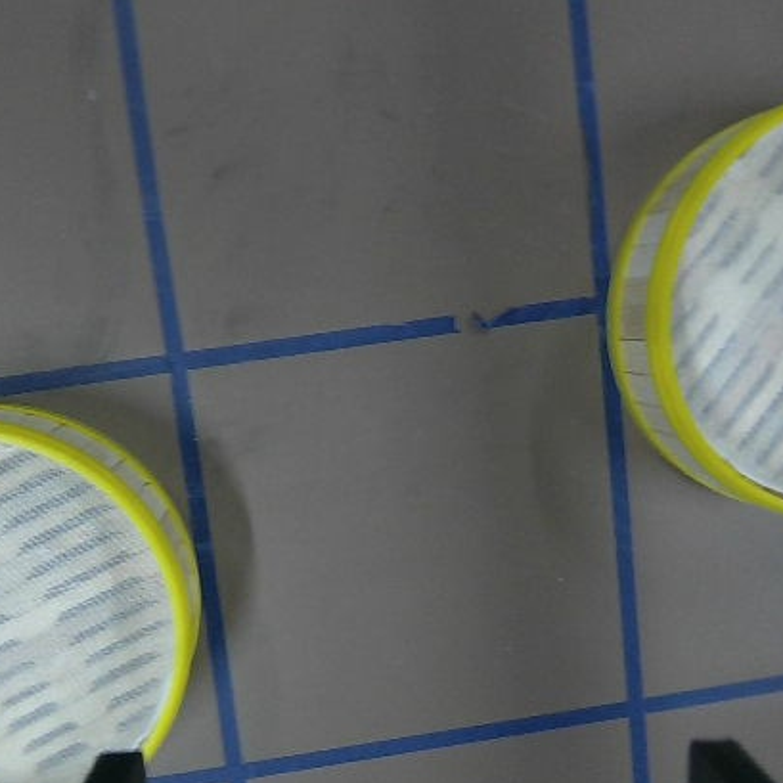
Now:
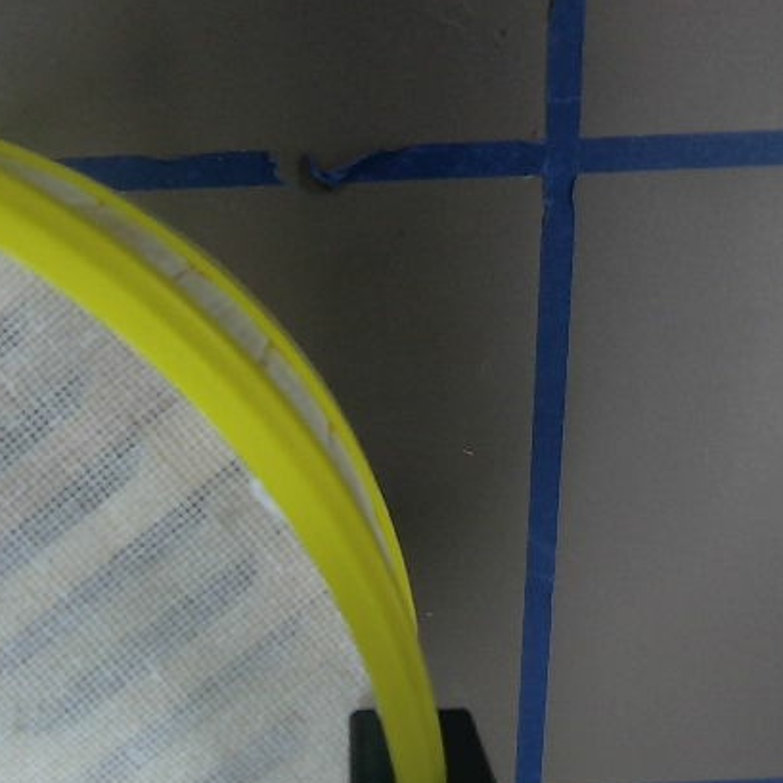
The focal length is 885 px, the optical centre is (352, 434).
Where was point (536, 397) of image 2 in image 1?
[608, 435]
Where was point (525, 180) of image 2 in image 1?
[587, 317]
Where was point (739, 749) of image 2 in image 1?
[765, 655]
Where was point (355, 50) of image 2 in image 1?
[493, 261]
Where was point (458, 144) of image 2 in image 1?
[550, 302]
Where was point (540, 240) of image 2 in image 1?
[599, 347]
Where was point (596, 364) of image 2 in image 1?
[639, 413]
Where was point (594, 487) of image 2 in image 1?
[648, 486]
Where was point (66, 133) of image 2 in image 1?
[345, 316]
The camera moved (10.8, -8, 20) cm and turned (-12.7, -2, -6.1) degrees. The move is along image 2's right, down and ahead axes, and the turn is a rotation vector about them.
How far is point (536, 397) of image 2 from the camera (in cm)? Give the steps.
Same point in image 1: (608, 435)
Lens distortion: small
Without the rotation = (608, 435) rotated by (12.7, 2, 6.1) degrees = (657, 265)
Disparity in y = 265 - 397 = -132 px
Pixels from centre = 265 - 434 = -169 px
Depth = (focal length * move down - pixels from centre * move ahead) / disparity = (885 * (-8) - (-169) * 20) / (-132) = (-7080 - (-3380)) / (-132) = -3700 / (-132) = 28.0 cm
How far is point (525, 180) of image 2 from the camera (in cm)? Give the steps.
Same point in image 1: (587, 317)
Lens distortion: small
Without the rotation = (587, 317) rotated by (12.7, 2, 6.1) degrees = (657, 136)
Disparity in x = 657 - 525 = 132 px
Pixels from centre = 657 - 352 = 305 px
Depth = (focal length * move right - pixels from centre * move ahead) / disparity = (885 * 10.8 - 305 * 20) / 132 = (9558 - 6100) / 132 = 3458 / 132 = 26.2 cm
